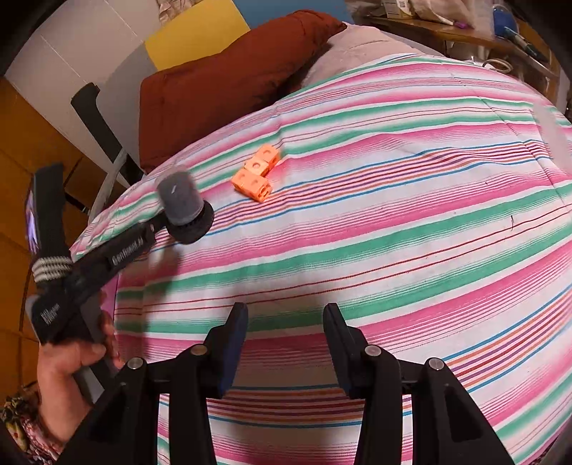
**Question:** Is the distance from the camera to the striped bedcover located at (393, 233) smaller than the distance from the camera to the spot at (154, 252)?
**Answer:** yes

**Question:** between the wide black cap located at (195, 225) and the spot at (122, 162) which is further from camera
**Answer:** The farther one is the spot at (122, 162).

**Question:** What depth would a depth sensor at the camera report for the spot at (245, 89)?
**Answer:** 0.339 m or so.

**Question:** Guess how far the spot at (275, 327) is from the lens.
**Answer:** About 0.160 m.

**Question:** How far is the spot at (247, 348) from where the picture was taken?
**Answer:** Depth: 0.159 m.

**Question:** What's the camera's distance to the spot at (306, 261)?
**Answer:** Roughly 0.175 m from the viewpoint.

